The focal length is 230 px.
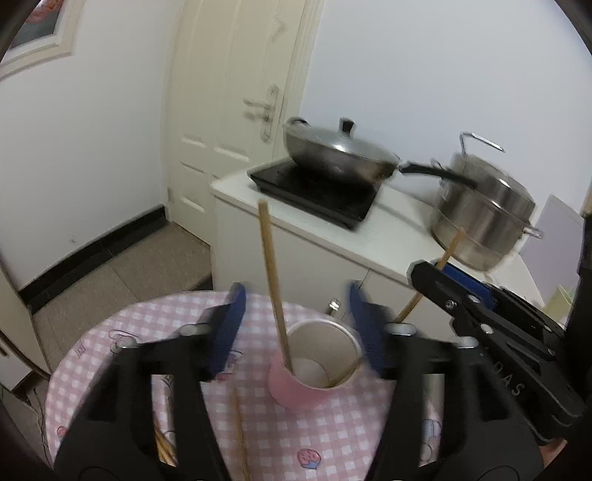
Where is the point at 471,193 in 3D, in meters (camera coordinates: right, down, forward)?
(0.386, -0.078, 0.400)

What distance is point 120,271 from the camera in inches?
41.79

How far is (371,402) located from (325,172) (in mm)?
450

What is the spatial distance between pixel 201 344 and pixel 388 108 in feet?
2.722

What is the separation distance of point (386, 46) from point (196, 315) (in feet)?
3.029

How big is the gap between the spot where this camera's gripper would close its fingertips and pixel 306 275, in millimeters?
354

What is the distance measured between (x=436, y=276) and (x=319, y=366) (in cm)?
22.9

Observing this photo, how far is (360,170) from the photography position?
46.9 centimetres

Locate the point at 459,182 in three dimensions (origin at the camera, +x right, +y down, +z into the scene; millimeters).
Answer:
(313, -87, 357)

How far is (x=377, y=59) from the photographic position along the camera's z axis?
60.1cm

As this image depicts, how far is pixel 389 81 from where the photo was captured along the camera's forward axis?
0.623 m

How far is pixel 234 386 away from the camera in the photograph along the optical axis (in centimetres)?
22.5

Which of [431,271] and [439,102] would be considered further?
[439,102]

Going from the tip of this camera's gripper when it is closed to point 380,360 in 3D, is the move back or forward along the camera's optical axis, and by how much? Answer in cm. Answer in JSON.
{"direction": "back", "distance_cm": 6.5}

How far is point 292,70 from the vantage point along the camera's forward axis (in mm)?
744

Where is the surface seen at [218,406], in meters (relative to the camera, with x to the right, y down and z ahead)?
(-0.093, 0.211, 0.197)

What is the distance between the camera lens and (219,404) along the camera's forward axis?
0.199 meters

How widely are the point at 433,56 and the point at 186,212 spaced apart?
1599 millimetres

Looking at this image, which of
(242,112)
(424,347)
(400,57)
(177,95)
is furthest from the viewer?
(177,95)

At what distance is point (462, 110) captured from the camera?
0.546 m

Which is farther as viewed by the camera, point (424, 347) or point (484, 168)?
point (484, 168)

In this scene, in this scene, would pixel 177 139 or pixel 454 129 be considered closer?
pixel 454 129

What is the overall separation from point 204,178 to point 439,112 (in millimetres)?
1197

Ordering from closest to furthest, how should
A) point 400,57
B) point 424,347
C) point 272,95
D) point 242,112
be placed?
1. point 424,347
2. point 400,57
3. point 272,95
4. point 242,112

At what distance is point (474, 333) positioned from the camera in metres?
0.066

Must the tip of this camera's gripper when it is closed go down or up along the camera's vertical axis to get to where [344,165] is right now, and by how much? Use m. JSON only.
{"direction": "up", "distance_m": 0.166}

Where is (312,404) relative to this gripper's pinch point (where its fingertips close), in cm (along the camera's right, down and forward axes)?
(1.6, 16.1, 6.7)
